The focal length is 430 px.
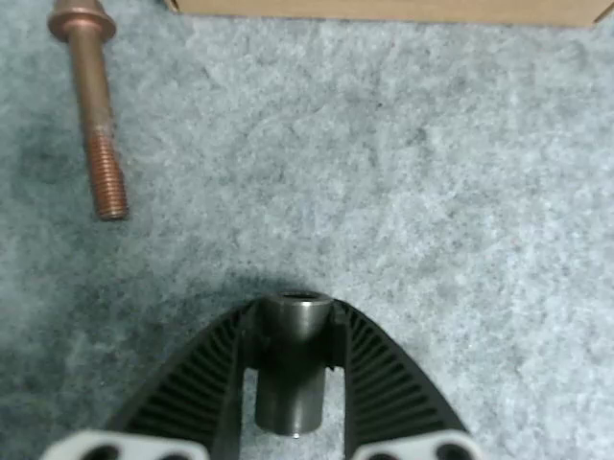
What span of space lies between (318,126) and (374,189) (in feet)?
0.092

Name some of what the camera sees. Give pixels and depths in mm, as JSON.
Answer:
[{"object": "dark sleeve", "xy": [290, 368], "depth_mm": 110}]

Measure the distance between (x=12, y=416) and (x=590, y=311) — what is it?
0.583 ft

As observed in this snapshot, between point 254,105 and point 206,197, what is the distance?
0.035 metres

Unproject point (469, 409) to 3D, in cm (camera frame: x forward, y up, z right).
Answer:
(12.9, -5.3, 4.5)

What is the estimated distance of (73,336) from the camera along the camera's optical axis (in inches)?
5.18

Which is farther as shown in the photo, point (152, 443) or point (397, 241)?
point (397, 241)

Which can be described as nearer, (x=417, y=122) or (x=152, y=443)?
(x=152, y=443)

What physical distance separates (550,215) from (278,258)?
0.088m

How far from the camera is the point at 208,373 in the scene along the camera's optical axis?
9.4 cm

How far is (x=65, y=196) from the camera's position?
140 millimetres

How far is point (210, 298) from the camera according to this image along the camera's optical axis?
13.4 cm

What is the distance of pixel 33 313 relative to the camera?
0.436 ft

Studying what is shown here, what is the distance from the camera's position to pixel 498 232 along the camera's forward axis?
0.137 m

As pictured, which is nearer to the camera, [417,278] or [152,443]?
[152,443]

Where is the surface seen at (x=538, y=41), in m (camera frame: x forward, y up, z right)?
(0.149, 0.065, 0.076)

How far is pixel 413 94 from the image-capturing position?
14.6 cm

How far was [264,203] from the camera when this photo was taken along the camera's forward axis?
0.456 ft
